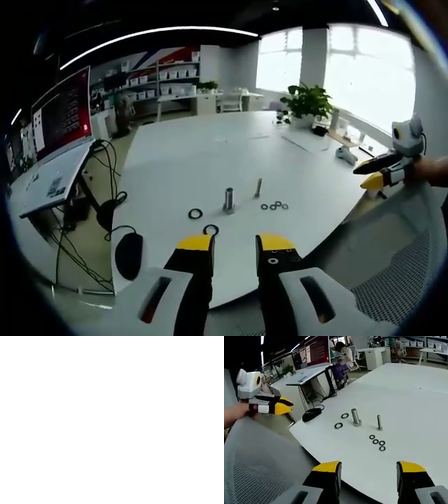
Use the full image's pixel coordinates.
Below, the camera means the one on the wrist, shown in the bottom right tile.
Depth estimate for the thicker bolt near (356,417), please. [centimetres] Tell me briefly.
Relative to the camera, the thicker bolt near (356,417) sits at a depth of 39.3cm.
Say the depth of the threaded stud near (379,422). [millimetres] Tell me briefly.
In camera coordinates, the threaded stud near (379,422) has a depth of 341mm.
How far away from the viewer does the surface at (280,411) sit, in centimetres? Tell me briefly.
The surface at (280,411) has a depth from the camera of 27.7cm.
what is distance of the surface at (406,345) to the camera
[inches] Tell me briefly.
Along the camera's viewing axis, the surface at (406,345) is 153.4in out.
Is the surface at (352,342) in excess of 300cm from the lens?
yes
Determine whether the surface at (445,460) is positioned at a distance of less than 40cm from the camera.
yes
